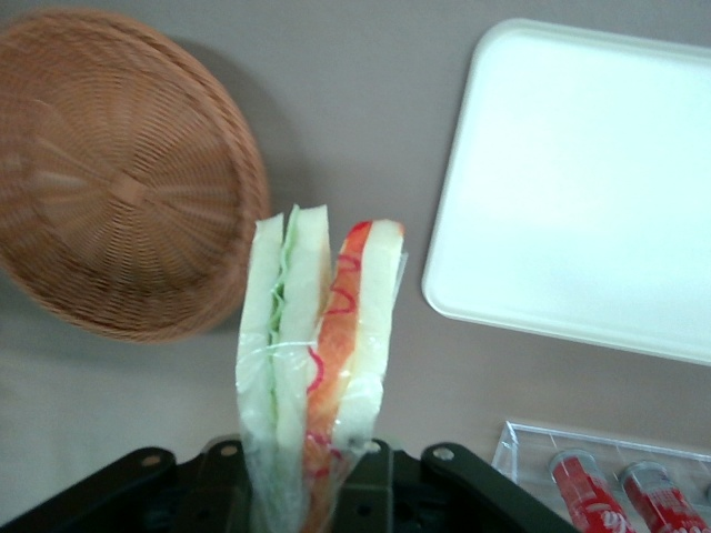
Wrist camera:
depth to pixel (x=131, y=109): 15 inches
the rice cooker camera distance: not visible
